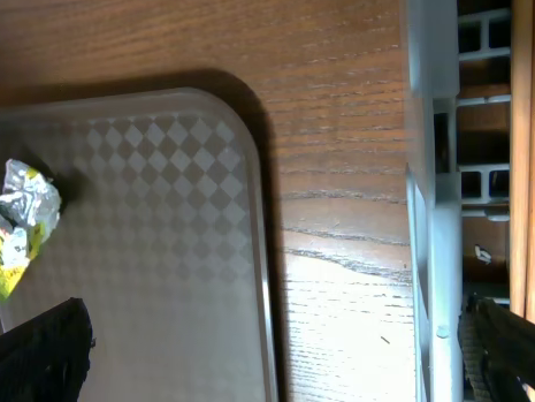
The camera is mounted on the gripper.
If we only count the gripper's forward direction, how far is the wrapper from the fingertips?
[A] 8.7 centimeters [B] 17.2 centimeters
Answer: B
Can you confirm the wrapper lies to the right of the end effector?
[A] Yes [B] No
Answer: B
